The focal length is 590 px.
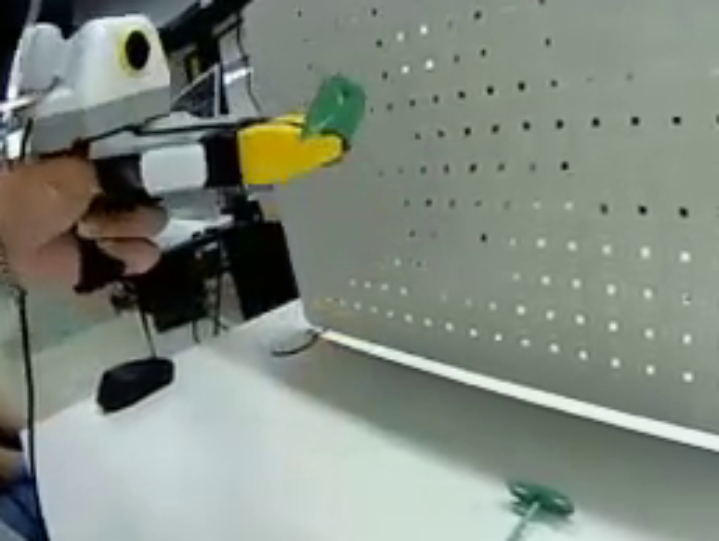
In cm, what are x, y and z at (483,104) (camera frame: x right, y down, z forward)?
(7.9, -11.1, 37.6)

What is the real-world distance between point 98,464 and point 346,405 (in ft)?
0.789

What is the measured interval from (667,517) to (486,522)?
104 mm

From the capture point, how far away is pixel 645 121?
28.8 centimetres

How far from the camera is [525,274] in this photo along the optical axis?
1.293 feet

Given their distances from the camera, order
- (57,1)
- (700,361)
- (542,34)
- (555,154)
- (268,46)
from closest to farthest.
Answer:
(700,361) < (542,34) < (555,154) < (268,46) < (57,1)

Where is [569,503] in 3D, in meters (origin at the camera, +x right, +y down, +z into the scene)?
(0.114, 0.131, 0.296)

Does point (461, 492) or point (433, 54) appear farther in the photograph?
point (433, 54)

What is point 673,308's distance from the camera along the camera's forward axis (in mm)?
308

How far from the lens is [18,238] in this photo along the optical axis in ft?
0.971

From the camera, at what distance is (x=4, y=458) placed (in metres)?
0.795

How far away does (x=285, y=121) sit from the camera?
0.290 metres

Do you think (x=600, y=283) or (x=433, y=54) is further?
(x=433, y=54)

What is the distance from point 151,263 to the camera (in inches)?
13.75

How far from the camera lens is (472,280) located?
0.438 m

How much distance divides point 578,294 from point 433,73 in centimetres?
18.5

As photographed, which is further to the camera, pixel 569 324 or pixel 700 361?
pixel 569 324

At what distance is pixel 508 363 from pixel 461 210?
123mm

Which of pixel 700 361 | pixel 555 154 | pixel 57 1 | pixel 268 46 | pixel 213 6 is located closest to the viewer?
pixel 700 361

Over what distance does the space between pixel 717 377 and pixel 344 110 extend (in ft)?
0.846

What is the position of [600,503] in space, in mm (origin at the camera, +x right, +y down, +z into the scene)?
(134, 134, 299)

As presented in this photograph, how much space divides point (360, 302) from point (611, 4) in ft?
1.212

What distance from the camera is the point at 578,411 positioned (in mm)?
392
